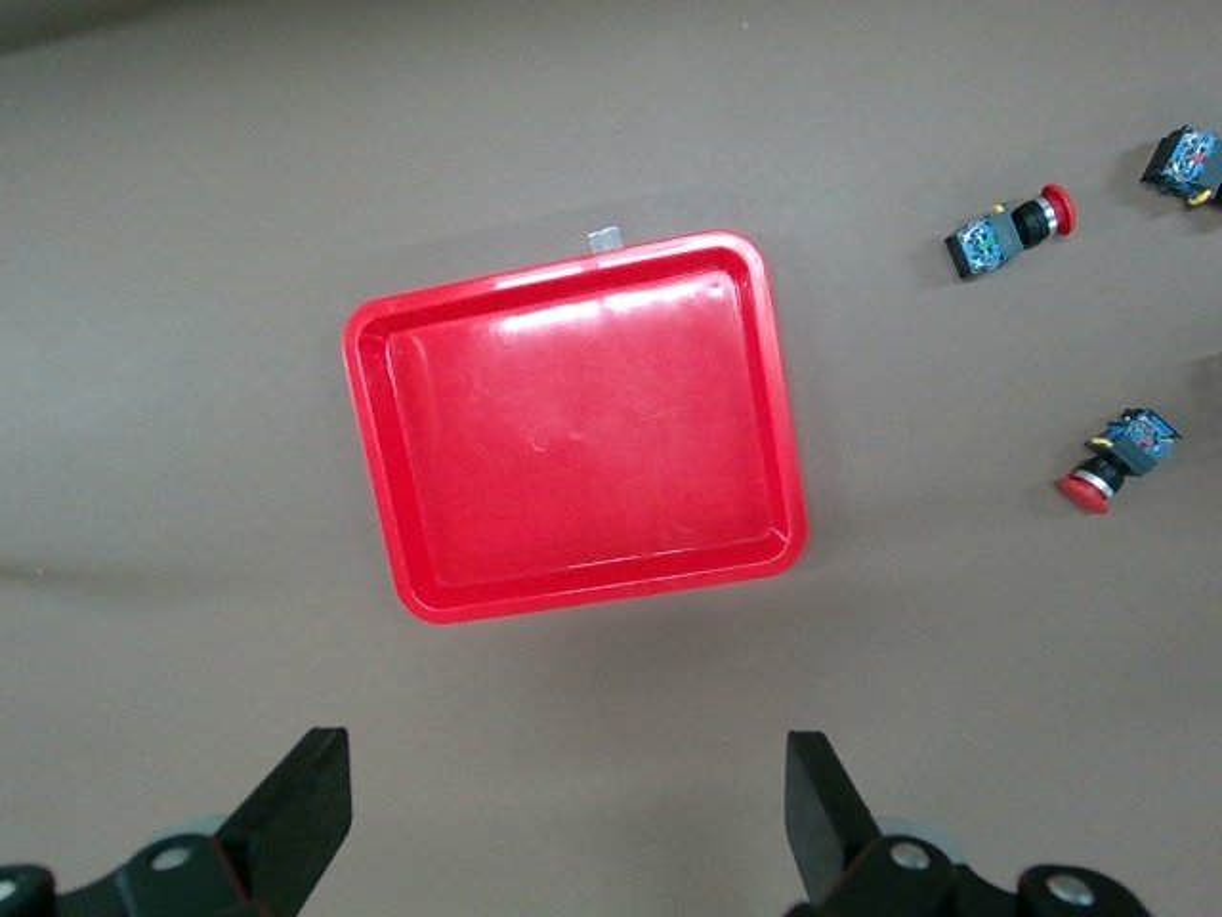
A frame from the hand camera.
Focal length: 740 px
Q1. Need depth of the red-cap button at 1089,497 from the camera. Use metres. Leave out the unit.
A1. 0.540

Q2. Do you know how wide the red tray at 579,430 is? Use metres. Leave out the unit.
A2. 0.328

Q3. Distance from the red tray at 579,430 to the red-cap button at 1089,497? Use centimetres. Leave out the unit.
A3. 38.5

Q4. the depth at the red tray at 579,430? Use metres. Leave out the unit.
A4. 0.594

